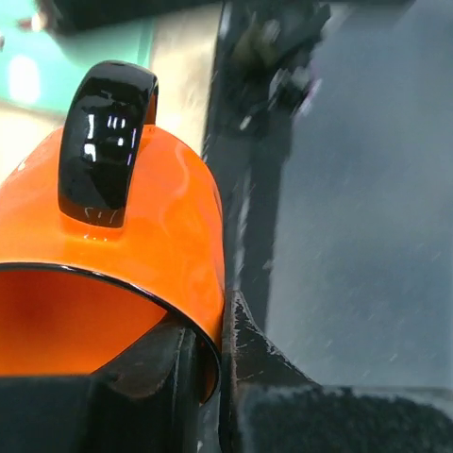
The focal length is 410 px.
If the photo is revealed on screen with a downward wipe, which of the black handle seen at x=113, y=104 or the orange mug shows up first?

The black handle

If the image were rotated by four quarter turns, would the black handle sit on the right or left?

Left

